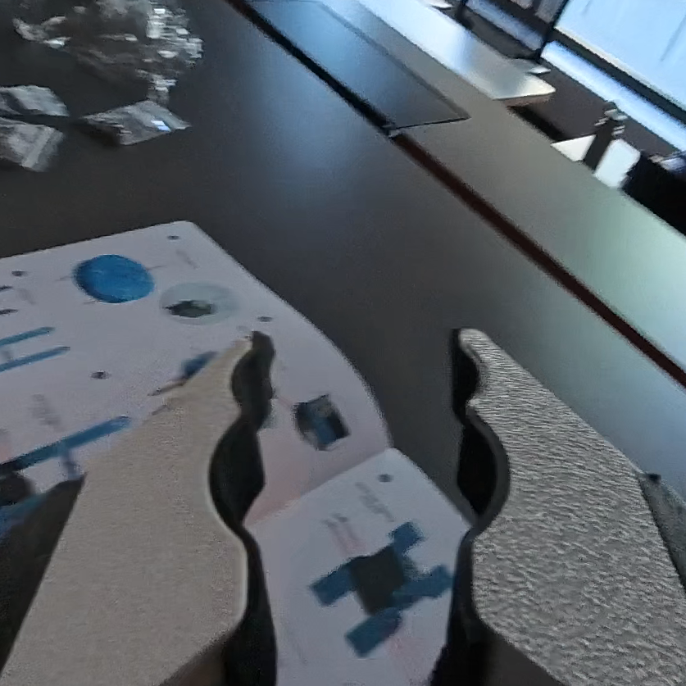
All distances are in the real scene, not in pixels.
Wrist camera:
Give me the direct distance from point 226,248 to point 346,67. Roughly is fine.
approx 32 cm
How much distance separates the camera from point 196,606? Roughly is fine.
Estimated at 7 cm.
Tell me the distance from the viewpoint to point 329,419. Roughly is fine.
It's roughly 32 cm from the lens.
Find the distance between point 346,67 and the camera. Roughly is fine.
It's roughly 66 cm from the lens.
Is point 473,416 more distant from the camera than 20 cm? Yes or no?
No.
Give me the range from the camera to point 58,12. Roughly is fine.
Approximately 59 cm.
